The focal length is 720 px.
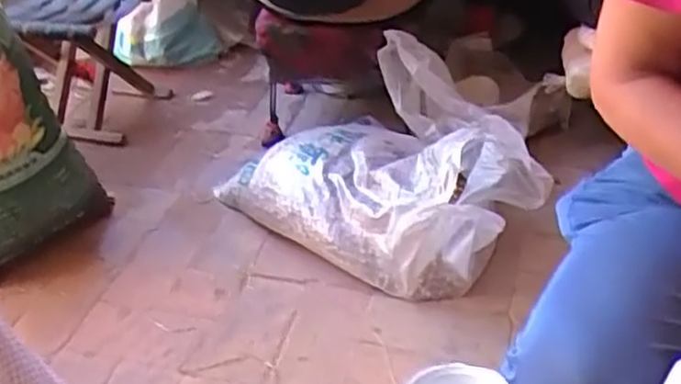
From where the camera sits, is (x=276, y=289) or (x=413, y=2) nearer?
(x=276, y=289)

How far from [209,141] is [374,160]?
45.9 centimetres

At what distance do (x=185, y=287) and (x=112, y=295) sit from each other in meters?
0.137

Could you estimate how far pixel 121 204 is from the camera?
1.541m

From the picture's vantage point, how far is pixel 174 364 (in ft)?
3.767

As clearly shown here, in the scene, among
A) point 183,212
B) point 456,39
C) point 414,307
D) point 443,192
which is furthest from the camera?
point 456,39

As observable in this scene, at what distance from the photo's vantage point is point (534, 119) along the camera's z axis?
1547 mm

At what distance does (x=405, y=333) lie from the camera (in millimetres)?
1154

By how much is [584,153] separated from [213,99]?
836mm

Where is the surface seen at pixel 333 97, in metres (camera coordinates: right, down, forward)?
(-0.016, -0.213, 1.641)

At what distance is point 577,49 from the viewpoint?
136.2 centimetres

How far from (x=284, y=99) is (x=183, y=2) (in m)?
0.336

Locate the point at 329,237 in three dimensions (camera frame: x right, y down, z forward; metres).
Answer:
(-0.020, 0.077, 1.234)

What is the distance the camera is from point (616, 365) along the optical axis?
624 mm

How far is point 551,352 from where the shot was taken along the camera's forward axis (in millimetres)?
645

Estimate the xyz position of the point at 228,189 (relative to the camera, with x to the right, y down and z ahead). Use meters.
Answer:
(-0.213, -0.004, 1.376)

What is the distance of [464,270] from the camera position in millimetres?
1263

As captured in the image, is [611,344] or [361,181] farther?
[361,181]

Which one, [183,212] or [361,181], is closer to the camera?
[361,181]

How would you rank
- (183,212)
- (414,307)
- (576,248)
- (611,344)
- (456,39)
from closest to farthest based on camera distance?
(611,344), (576,248), (414,307), (183,212), (456,39)

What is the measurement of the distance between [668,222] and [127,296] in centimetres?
91.2

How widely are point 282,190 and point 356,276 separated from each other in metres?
0.204

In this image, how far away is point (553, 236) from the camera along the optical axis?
134.5cm
